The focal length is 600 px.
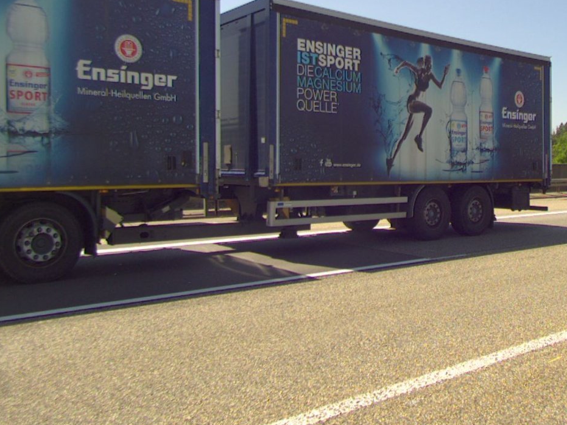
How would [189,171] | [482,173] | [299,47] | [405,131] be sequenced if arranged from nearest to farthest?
[189,171]
[299,47]
[405,131]
[482,173]

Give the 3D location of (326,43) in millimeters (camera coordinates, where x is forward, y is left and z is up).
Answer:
(9796, -709, 2677)

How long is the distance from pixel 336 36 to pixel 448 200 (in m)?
3.95

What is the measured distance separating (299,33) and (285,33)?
10.8 inches

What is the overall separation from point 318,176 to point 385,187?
2099 millimetres

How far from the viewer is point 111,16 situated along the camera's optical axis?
7998 millimetres

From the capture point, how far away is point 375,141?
10421mm

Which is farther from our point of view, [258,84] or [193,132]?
[258,84]

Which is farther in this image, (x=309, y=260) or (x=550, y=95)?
(x=550, y=95)

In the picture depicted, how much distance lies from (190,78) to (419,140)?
4566mm

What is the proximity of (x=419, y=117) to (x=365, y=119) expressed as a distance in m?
1.33

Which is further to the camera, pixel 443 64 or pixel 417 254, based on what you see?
pixel 443 64

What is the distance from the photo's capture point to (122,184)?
818cm

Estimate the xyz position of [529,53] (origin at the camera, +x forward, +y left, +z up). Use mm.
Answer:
(12817, -5522, 3410)

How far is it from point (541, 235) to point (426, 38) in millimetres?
4558

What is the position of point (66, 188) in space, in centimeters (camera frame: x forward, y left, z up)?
(785, 263, 30)

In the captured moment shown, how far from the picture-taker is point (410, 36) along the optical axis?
1078 centimetres

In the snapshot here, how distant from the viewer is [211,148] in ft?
28.9

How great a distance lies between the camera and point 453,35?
11.4 metres

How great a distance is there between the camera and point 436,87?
1123cm

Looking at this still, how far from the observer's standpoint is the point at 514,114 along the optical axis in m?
12.6

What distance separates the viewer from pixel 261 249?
407 inches

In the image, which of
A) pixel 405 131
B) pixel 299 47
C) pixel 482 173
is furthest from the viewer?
pixel 482 173
